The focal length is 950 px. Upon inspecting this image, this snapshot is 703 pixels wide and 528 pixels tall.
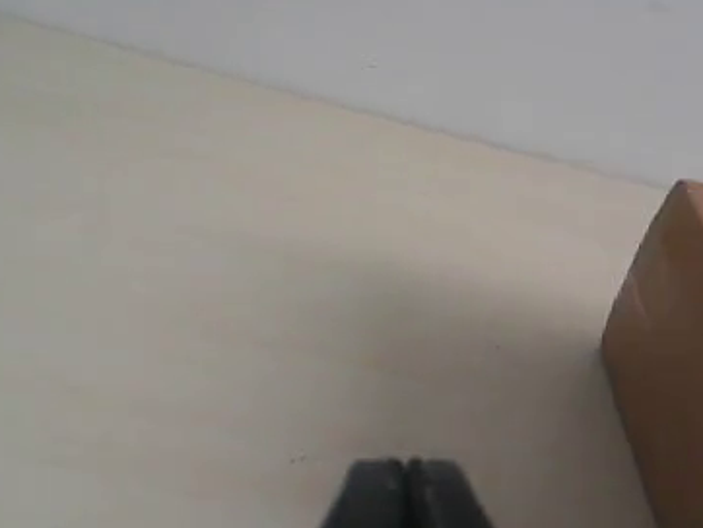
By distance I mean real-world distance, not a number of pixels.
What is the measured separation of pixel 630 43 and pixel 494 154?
11.6cm

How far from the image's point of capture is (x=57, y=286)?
437mm

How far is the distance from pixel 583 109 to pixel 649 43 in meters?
0.062

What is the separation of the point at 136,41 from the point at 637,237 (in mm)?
365

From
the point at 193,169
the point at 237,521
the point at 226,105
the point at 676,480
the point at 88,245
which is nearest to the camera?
the point at 237,521

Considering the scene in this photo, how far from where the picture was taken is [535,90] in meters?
0.660

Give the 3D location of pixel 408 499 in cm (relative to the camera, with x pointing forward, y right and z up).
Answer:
(10.2, 0.6, -2.5)

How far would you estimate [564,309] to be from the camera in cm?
51.6

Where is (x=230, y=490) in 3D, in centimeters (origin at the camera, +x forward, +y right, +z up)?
(35.8, -4.5, -8.4)

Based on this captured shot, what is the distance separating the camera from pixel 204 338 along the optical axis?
428 millimetres

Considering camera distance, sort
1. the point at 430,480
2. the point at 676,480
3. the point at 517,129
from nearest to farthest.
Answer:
the point at 430,480, the point at 676,480, the point at 517,129

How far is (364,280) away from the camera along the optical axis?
49.6cm

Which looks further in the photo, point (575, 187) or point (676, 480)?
point (575, 187)

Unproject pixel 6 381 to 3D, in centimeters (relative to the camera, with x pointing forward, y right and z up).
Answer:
(38.1, -13.3, -4.6)

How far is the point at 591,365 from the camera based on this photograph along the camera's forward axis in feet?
1.559

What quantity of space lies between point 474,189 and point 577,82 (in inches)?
4.53

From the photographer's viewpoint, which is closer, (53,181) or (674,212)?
(674,212)

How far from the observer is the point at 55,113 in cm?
57.1

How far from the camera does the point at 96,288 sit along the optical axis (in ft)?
1.450

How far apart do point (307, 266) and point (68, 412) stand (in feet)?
0.519

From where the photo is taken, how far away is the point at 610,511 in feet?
1.279

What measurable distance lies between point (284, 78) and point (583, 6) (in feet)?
0.687

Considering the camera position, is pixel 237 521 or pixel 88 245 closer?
pixel 237 521
